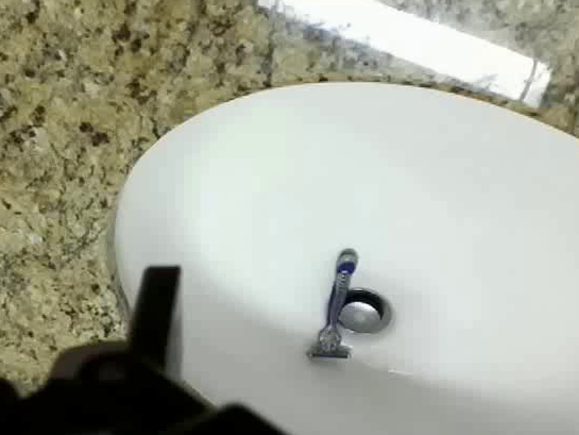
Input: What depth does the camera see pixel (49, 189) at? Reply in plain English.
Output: It's 52.1 cm away.
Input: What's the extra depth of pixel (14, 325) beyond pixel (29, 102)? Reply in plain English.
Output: It's 11.6 cm farther away.
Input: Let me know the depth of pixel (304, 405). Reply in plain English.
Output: Roughly 59.9 cm.
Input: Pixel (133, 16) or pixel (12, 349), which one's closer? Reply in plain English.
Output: The closer one is pixel (133, 16).
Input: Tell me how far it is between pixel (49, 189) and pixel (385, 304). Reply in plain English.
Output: Looks like 23.8 cm.
